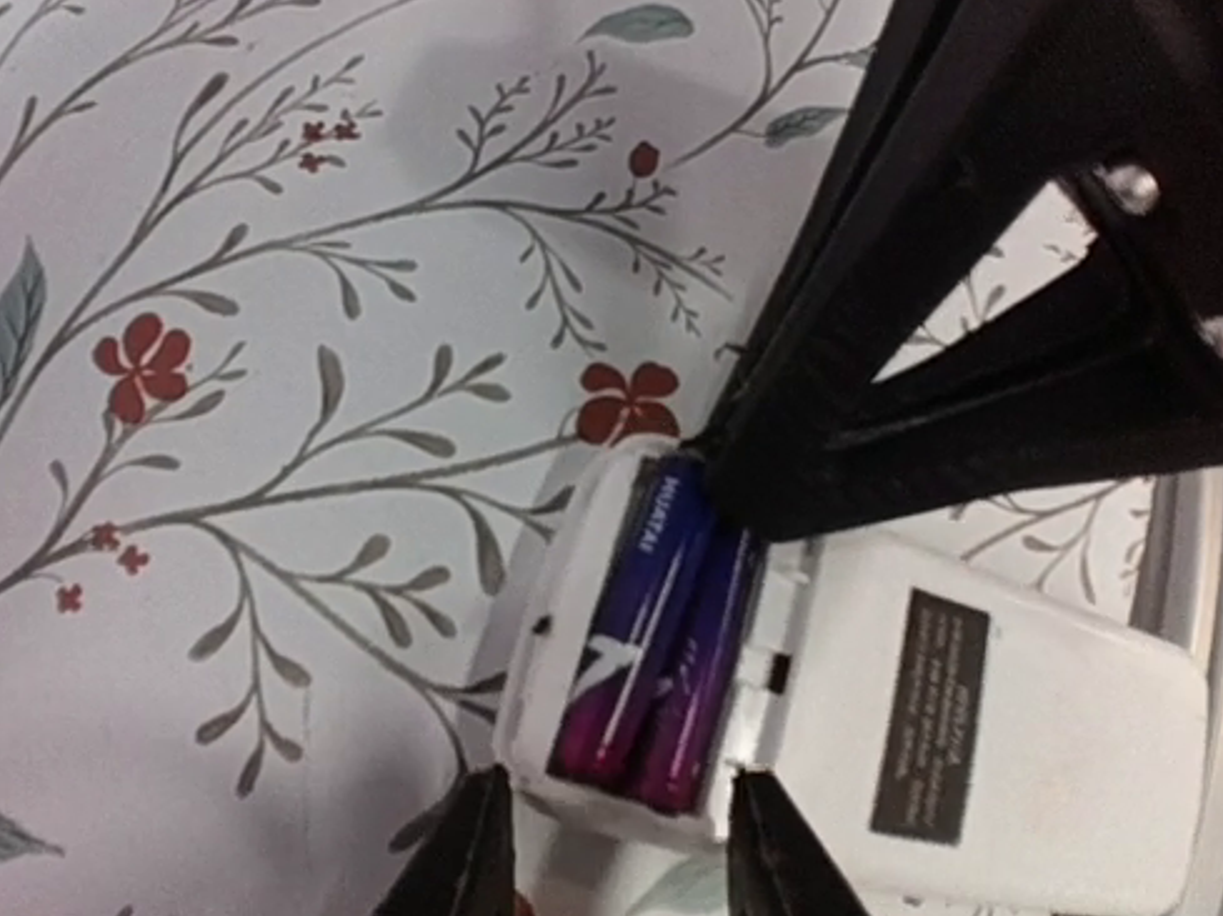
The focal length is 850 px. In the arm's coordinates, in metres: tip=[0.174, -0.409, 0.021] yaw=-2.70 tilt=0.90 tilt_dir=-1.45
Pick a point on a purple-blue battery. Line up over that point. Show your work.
Purple-blue battery: pixel (639, 619)
Where the gripper would land: (615, 802)
Error right in the picture ≈ 0.003 m
Error up in the picture ≈ 0.023 m
Picture right, in the arm's axes = (cos(yaw), sin(yaw)) = (cos(-2.70), sin(-2.70)) = (-0.904, -0.427)
Picture up, in the arm's axes = (-sin(yaw), cos(yaw)) = (0.427, -0.904)
Move = error right * picture right + error up * picture up = 0.003 * (-0.904, -0.427) + 0.023 * (0.427, -0.904) = (0.007, -0.022) m
Goal = tip + move = (0.174, -0.409) + (0.007, -0.022) = (0.181, -0.431) m
Length of the move = sqrt(0.007^2 + (-0.022)^2) = 0.023 m
Lined up to begin with (within 0.02 m)? 0.023 >= 0.02, so no
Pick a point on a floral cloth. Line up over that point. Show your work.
Floral cloth: pixel (328, 156)
Where the gripper would land: (615, 802)
Error right in the picture ≈ -0.043 m
Error up in the picture ≈ 0.094 m
Picture right, in the arm's axes = (cos(yaw), sin(yaw)) = (cos(-2.70), sin(-2.70)) = (-0.904, -0.427)
Picture up, in the arm's axes = (-sin(yaw), cos(yaw)) = (0.427, -0.904)
Move = error right * picture right + error up * picture up = -0.043 * (-0.904, -0.427) + 0.094 * (0.427, -0.904) = (0.079, -0.067) m
Goal = tip + move = (0.174, -0.409) + (0.079, -0.067) = (0.253, -0.476) m
Length of the move = sqrt(0.079^2 + (-0.067)^2) = 0.104 m
Lined up to begin with (within 0.02 m)? 0.104 >= 0.02, so no
